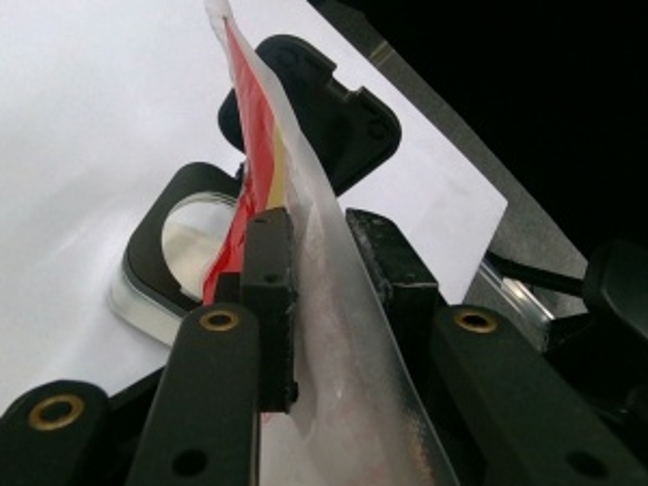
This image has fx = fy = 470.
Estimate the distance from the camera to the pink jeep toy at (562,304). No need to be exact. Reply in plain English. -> I don't see any pink jeep toy in this image.
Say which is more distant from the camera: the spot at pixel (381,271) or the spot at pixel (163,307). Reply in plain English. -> Looks like the spot at pixel (163,307).
